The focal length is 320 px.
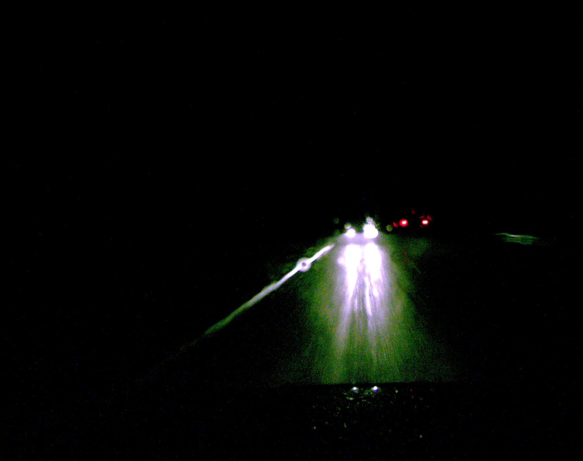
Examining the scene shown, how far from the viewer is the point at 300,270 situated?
11.2 meters

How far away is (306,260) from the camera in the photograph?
1322 centimetres

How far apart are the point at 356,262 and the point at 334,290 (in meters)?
4.71

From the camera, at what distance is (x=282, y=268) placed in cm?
1071

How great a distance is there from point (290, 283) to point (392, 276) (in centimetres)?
290

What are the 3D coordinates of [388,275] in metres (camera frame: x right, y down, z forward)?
(2.80, 1.32, 9.06)

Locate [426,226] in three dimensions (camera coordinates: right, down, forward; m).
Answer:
(9.36, -0.29, 21.22)

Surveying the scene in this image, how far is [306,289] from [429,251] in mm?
9229

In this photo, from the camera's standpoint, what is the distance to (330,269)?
1132 cm

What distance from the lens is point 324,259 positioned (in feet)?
47.4

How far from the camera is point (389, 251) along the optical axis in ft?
52.5

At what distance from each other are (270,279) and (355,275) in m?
2.72

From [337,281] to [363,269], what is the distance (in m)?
1.76

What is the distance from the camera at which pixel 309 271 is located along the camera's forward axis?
1113 cm

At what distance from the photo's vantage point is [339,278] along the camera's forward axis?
940cm

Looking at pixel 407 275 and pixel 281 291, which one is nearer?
pixel 281 291

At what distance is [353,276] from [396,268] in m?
1.71

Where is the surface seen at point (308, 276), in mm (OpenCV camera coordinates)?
(519, 1443, 10292)

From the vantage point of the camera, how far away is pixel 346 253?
16808mm
